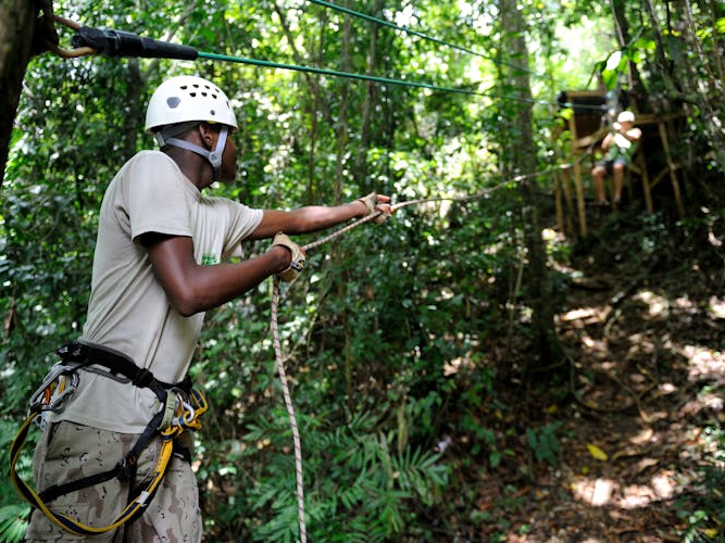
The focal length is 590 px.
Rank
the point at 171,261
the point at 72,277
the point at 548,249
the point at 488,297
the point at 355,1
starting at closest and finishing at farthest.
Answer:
the point at 171,261 → the point at 72,277 → the point at 355,1 → the point at 488,297 → the point at 548,249

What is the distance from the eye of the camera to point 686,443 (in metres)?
5.19

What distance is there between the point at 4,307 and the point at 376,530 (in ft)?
9.39

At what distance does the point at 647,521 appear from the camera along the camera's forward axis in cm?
456

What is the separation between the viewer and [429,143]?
18.2 feet

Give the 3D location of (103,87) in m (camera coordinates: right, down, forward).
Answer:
(-2.13, -1.51, 4.86)

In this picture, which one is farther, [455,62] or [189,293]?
[455,62]

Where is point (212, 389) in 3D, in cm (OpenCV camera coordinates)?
(-113, 89, 445)

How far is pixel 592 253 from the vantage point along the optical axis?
29.2 ft

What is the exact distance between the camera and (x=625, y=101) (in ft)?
24.3

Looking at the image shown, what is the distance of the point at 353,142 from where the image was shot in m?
5.32

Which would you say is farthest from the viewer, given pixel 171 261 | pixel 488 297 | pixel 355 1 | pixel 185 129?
pixel 488 297

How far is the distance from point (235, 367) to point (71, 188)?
1834mm

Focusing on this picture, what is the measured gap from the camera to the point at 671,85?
3674mm

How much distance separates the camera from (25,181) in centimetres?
461

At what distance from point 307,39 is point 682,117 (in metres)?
5.76

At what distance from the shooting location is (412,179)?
4.81m

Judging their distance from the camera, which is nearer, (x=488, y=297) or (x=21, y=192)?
(x=21, y=192)

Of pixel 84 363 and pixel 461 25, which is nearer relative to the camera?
pixel 84 363

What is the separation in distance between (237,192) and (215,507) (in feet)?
7.94

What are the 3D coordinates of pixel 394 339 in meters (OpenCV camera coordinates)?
(0.27, 0.59, 5.12)

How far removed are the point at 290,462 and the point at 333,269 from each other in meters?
1.46

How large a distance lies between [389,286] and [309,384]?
39.9 inches
